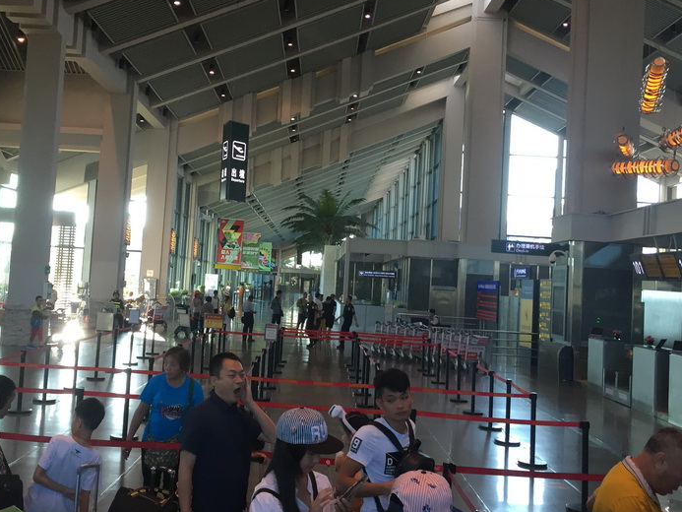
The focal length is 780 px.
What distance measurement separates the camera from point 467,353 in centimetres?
1845

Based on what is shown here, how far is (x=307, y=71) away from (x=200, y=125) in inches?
204

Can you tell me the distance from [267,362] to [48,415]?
5911 mm

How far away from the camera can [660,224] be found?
1649cm

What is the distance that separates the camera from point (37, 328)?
19.4 m

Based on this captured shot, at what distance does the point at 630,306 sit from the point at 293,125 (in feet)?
75.4

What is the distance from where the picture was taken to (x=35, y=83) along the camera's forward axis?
20124 mm

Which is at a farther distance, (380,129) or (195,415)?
(380,129)

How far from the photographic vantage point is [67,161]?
34.9 metres

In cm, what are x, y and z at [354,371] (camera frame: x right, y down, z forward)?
(32, 280, 1907)

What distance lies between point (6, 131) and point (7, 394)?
81.3 feet

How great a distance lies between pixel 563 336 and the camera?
826 inches

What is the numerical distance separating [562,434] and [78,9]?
1549cm

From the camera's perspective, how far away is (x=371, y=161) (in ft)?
186

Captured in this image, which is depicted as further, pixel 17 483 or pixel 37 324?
pixel 37 324

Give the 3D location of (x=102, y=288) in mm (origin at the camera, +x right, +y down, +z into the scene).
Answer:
(-8189, 1098, 26464)

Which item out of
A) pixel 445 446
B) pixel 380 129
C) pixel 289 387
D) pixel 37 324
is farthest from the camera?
pixel 380 129

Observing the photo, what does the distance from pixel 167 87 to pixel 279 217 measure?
146ft

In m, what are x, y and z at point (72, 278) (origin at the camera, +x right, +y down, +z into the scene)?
(-12.78, 1.05, 36.51)

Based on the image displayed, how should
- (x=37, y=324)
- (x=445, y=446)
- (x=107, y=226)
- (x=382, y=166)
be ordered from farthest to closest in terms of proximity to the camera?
1. (x=382, y=166)
2. (x=107, y=226)
3. (x=37, y=324)
4. (x=445, y=446)

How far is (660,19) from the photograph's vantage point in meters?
28.2

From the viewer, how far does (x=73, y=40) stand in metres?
20.5
